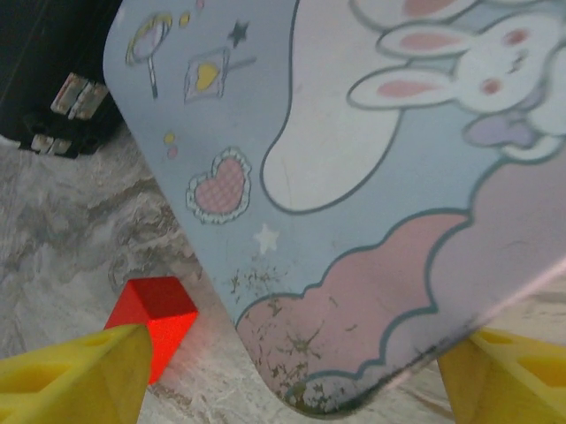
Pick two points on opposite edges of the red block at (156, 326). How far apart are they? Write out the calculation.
Actual span ≈ 4.0 cm
Edges: (117, 303), (180, 341)
Span in pixels = √((180 - 117)² + (341 - 303)²) = 74 px
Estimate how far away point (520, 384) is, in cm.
6.1
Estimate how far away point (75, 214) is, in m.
0.29
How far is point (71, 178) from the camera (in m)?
0.30
